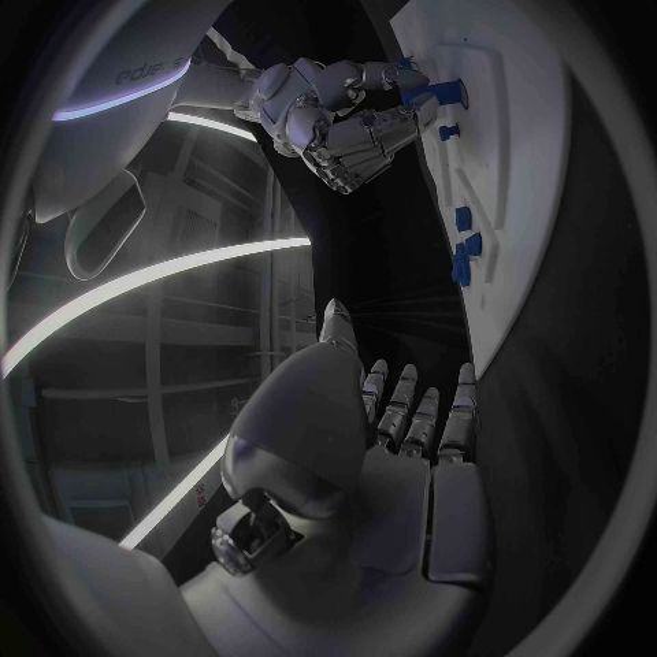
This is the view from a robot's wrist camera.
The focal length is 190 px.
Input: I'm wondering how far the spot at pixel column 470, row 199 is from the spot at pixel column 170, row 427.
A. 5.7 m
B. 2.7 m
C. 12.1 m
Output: B
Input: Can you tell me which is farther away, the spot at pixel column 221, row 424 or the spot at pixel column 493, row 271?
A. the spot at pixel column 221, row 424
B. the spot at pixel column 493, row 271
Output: A
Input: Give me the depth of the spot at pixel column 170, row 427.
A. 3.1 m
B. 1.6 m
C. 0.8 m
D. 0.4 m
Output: B
